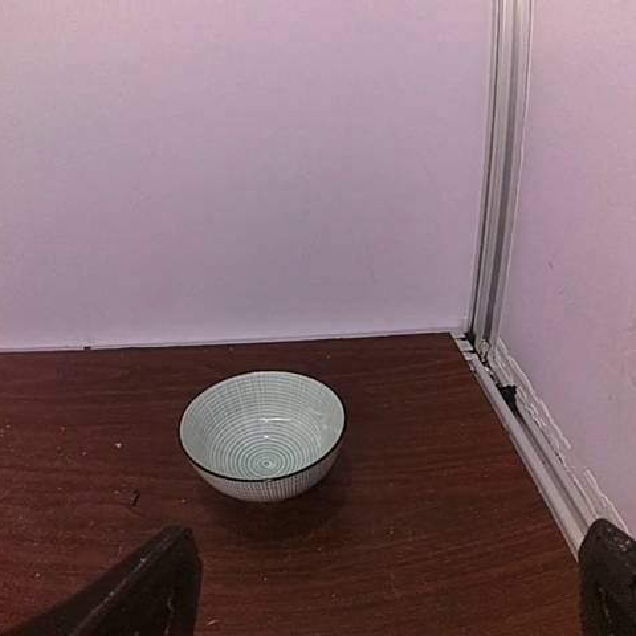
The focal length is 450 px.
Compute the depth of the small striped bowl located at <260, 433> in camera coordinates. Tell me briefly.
Depth: 12.2 in.
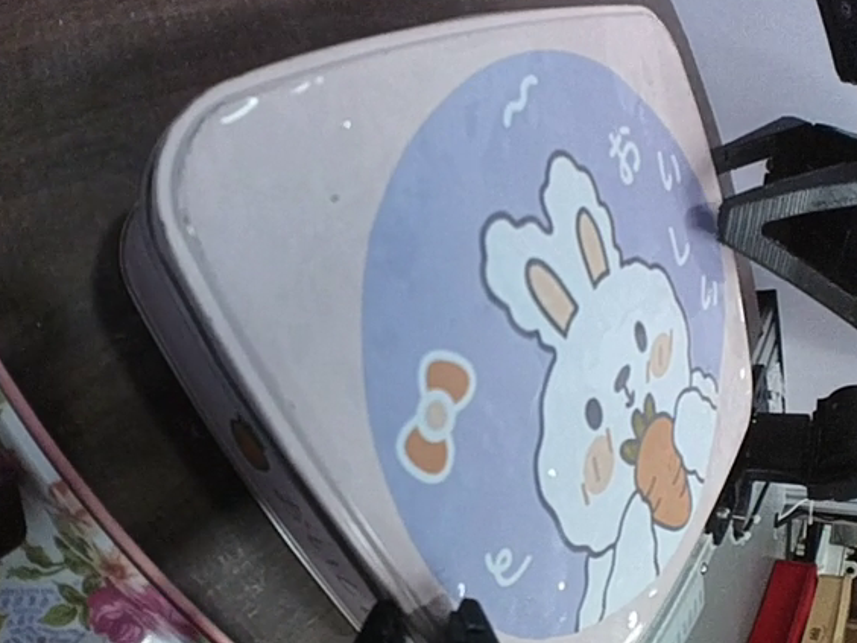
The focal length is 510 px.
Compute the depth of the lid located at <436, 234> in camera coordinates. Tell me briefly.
Depth: 3.6 in.
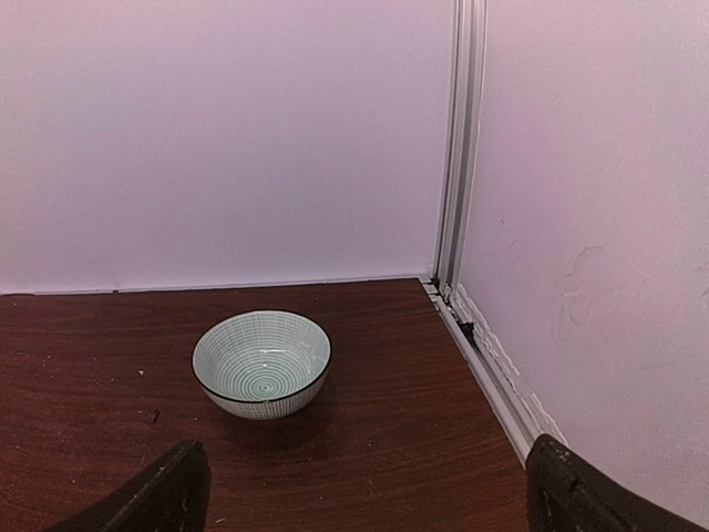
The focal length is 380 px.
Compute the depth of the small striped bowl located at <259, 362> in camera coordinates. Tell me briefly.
Depth: 12.2 in.
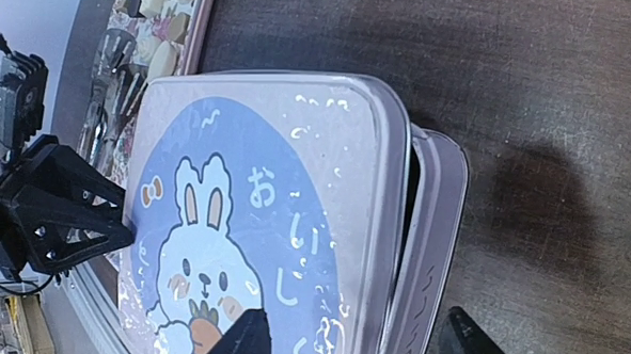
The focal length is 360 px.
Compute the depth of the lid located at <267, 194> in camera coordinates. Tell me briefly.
Depth: 5.4 in.
